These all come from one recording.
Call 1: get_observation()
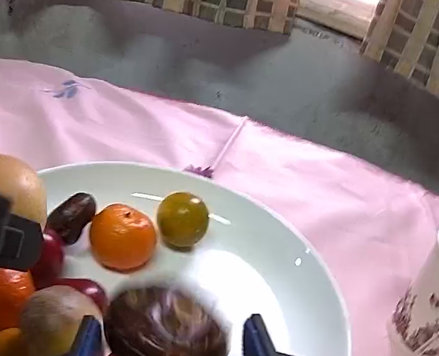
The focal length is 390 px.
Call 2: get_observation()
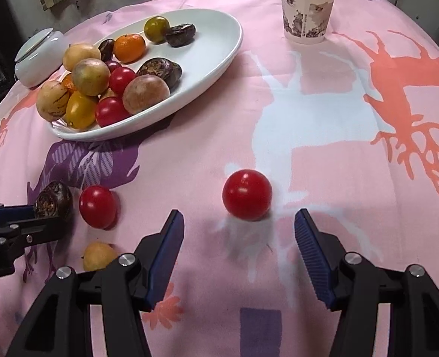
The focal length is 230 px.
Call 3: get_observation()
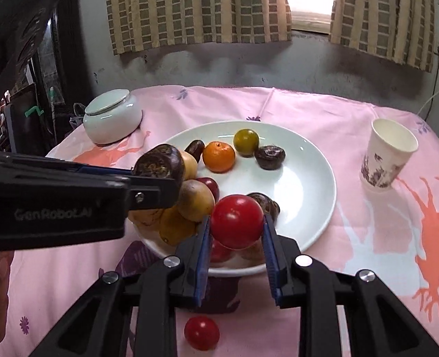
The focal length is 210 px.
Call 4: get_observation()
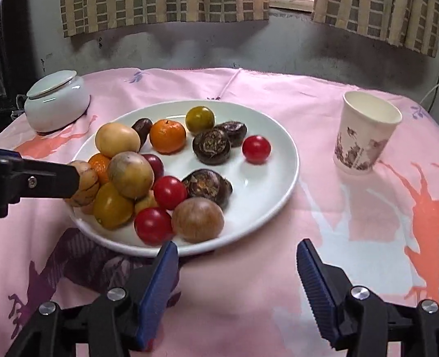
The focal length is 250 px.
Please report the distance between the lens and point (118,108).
Approximately 40.7 centimeters.
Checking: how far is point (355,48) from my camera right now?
Roughly 74.5 centimeters.
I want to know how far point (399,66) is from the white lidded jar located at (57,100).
108.6 centimeters
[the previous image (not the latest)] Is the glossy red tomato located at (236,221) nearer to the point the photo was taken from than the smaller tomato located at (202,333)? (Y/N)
Y.
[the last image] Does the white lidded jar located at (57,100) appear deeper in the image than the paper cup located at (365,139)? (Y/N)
Y.
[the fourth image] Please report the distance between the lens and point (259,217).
I'd say 20.6 centimeters.
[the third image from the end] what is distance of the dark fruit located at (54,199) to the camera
That's 15.1 centimeters.
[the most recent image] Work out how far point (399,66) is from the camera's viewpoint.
The depth is 71.9 centimeters.
